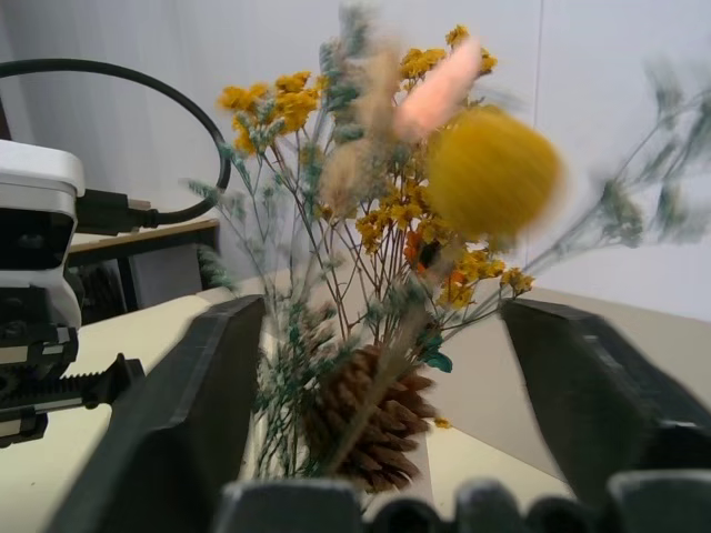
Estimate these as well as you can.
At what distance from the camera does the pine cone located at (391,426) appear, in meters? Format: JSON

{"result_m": 0.146}

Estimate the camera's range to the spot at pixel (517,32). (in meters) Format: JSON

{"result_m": 0.625}

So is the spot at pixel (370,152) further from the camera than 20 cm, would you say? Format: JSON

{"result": false}

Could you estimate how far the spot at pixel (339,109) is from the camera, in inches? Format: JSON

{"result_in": 5.2}

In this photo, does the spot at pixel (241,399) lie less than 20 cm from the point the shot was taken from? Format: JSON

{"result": true}

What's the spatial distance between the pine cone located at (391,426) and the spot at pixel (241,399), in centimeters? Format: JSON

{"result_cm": 8.0}

